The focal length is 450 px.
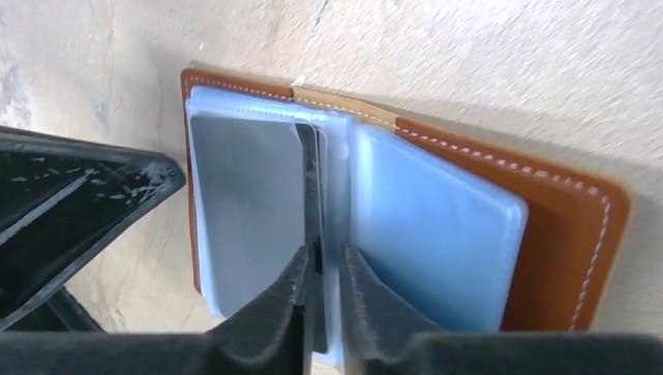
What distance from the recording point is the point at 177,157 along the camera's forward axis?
0.204 m

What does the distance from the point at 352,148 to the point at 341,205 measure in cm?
1.8

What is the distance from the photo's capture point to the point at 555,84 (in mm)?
102

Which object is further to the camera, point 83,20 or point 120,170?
point 83,20

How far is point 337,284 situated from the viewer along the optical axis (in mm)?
145

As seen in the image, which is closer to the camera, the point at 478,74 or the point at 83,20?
the point at 478,74

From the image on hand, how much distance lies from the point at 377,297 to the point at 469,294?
0.028 m

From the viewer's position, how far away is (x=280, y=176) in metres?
0.146

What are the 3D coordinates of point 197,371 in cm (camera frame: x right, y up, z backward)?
(-1.1, -1.5, -3.7)

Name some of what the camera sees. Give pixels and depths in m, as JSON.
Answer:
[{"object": "wallet", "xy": [557, 241], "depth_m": 0.106}, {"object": "thin leaf", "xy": [309, 179], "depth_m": 0.140}]

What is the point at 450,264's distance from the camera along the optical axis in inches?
4.42

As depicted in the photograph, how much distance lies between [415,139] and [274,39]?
6.0 cm

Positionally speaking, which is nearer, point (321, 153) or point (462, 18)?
point (462, 18)

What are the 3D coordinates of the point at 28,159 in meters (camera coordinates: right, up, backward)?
(-0.100, 0.009, -0.149)

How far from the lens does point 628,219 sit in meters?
0.099

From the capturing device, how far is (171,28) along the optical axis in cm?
18.1

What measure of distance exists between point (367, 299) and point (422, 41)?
0.223 ft

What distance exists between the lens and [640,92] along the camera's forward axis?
0.093 m
